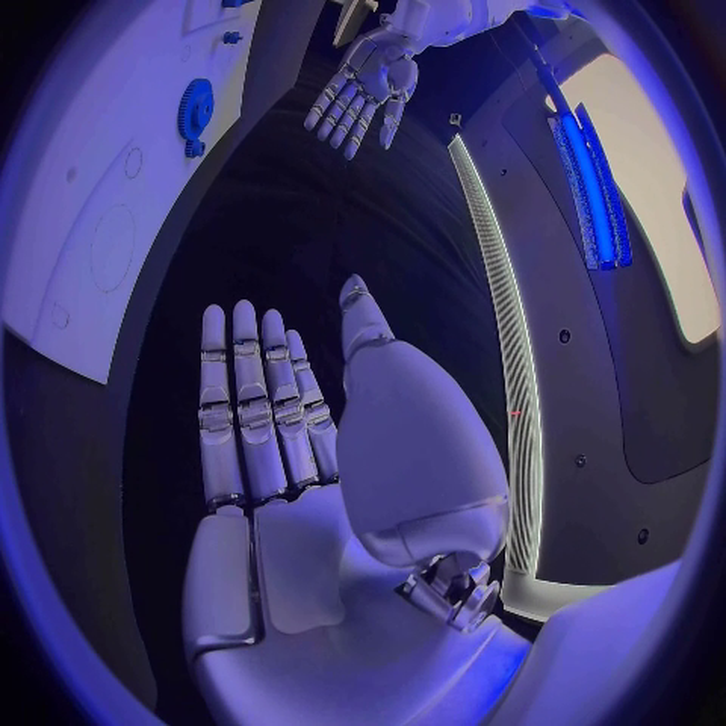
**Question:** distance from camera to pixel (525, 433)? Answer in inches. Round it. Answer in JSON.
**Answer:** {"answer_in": 40}

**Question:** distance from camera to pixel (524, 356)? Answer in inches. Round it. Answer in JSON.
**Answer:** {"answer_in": 47}

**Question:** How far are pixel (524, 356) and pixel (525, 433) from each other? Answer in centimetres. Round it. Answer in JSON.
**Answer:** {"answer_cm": 46}

